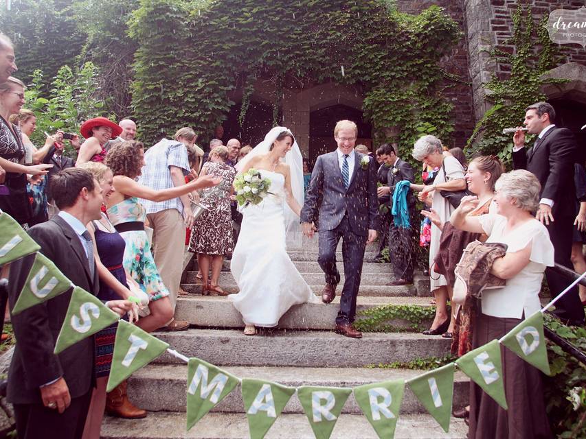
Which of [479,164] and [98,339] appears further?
[479,164]

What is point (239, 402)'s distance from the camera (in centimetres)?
370

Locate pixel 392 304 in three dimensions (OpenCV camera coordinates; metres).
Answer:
(1.04, 0.89, 4.90)

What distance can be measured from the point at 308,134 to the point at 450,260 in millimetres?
8048

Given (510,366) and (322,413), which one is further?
(510,366)

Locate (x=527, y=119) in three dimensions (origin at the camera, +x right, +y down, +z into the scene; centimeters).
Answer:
(220, -94, 436)

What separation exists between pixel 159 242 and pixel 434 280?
2.83 meters

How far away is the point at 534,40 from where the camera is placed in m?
9.91

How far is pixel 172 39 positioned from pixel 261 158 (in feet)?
19.6

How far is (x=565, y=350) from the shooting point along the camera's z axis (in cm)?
298

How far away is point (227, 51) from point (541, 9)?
677 cm

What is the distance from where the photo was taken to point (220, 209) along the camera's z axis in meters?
6.32

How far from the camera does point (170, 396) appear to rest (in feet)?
12.2

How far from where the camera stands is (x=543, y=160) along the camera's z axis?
13.9 feet

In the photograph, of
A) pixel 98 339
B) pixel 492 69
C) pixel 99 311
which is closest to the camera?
pixel 99 311

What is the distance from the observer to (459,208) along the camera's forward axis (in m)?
3.33

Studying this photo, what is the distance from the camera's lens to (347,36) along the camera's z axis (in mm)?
10241

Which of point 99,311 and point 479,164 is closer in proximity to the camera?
point 99,311

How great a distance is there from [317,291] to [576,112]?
29.5 ft

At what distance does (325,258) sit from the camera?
15.6 feet

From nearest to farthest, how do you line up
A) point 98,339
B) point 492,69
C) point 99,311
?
point 99,311, point 98,339, point 492,69

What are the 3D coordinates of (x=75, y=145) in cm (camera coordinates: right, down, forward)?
(-261, -89, 579)

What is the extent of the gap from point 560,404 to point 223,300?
3.14m
